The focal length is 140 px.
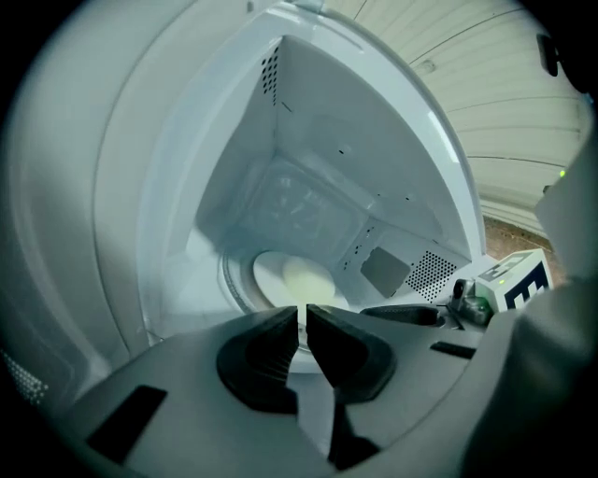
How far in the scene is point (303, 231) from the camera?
32.1 centimetres

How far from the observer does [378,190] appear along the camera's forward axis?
20.2 cm

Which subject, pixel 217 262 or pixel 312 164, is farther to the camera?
pixel 312 164

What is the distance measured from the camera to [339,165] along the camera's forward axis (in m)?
0.200

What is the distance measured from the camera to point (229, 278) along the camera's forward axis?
14.1cm

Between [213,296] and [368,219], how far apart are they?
35.2 centimetres

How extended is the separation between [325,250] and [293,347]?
27.1 centimetres

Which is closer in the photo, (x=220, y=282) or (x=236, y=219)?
(x=220, y=282)

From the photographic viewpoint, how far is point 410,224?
0.207 m

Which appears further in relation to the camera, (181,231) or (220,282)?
(220,282)

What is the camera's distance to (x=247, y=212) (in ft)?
0.928

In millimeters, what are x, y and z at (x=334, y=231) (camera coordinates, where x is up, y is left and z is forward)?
(16, -86, 337)

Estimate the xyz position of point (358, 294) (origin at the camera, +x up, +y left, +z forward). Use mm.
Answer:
(-120, -124, 274)

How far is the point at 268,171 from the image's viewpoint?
26.3cm

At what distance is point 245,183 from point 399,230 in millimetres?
309

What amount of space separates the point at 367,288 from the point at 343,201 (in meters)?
0.199

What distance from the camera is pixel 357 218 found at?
0.334m
